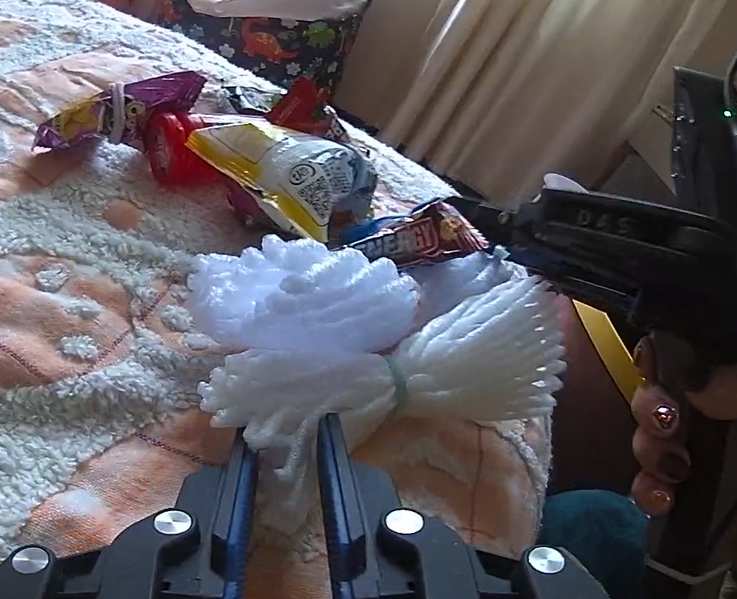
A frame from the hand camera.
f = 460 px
**Based on this photo, what's the distance between the spot at pixel [75, 506] and the purple wrapper at pixel [125, 106] in inches?**
Approximately 6 inches

**Farther one, the spot at pixel [300, 35] or the spot at pixel [243, 167]?**
The spot at pixel [300, 35]

**i need the depth for the spot at pixel [417, 406]
[inches]**
Approximately 6 inches

**What depth would a depth sensor at the camera report for the energy bar wrapper in inches?**
Approximately 7 inches

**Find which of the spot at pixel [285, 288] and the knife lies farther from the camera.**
No knife in this image

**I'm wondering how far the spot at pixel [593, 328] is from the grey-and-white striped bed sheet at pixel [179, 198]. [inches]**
Not in this picture

